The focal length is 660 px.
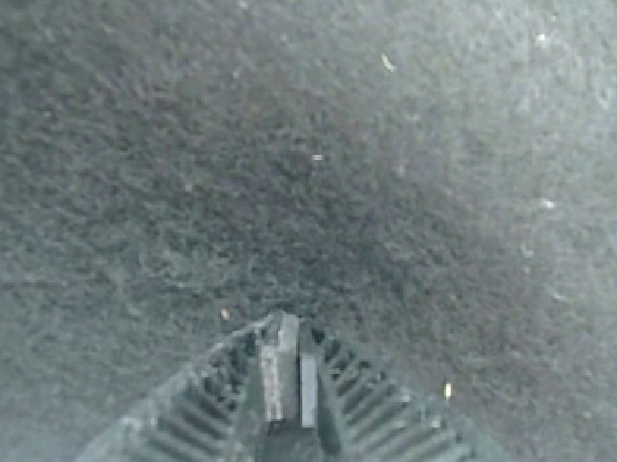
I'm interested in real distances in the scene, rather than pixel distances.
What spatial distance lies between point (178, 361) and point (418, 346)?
0.155 feet

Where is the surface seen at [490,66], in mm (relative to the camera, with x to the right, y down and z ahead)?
(33, -29, 116)

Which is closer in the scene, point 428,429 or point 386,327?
point 428,429

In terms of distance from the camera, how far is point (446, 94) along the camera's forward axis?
118 millimetres

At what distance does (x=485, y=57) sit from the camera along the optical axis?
116 mm

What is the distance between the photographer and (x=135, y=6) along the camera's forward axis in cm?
11.3

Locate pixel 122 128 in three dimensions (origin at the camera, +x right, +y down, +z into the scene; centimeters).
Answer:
(-3.3, -1.8, 12.1)

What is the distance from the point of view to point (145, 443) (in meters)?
0.095

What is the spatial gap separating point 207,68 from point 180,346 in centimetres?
5.3

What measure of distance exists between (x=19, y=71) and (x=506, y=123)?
8.6 centimetres

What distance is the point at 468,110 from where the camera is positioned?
0.391 feet

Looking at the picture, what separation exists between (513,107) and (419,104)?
0.057 ft

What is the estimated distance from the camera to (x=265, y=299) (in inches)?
5.17

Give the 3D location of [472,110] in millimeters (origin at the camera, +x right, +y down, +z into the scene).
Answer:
(30, -22, 119)

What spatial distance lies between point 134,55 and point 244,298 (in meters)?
0.049

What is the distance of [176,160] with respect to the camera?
0.123m

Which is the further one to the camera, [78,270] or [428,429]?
[78,270]

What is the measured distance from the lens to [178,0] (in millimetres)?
114

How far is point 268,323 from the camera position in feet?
0.413

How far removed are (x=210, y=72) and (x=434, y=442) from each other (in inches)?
2.85
